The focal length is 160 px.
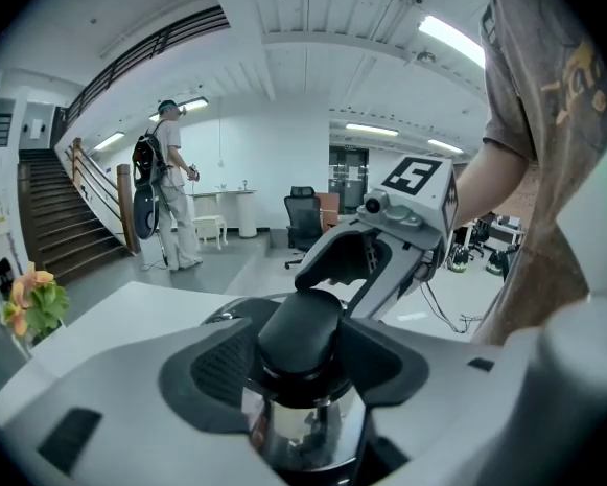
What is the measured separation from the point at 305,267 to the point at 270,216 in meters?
2.742

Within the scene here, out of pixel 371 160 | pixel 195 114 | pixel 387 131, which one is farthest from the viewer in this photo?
pixel 371 160

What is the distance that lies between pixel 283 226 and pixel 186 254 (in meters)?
1.766

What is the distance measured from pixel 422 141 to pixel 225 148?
512.2 cm

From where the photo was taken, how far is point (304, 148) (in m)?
2.473

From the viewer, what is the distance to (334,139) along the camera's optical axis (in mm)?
3854

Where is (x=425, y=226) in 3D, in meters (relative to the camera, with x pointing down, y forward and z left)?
(-0.016, 0.132, -0.119)

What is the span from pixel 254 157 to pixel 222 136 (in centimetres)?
75.6

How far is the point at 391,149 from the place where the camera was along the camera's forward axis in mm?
4298

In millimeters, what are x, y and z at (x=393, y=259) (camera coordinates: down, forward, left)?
(15, 127, -79)

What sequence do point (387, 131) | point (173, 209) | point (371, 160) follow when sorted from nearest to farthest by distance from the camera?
1. point (173, 209)
2. point (387, 131)
3. point (371, 160)

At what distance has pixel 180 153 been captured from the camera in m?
2.293

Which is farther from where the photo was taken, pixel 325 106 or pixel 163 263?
pixel 325 106

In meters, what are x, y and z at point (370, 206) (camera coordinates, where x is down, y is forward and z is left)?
(-0.041, 0.167, -0.075)

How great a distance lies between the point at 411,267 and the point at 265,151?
114.72 inches

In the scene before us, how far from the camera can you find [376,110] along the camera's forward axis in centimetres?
257.9

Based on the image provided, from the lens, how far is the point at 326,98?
2.195 meters

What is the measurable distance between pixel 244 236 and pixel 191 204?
4.812 ft

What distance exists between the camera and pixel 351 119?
2.919 meters

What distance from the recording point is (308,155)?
8.235 feet

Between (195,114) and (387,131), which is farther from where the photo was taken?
(387,131)

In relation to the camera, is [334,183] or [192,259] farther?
[334,183]

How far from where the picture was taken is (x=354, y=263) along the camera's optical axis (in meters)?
0.199
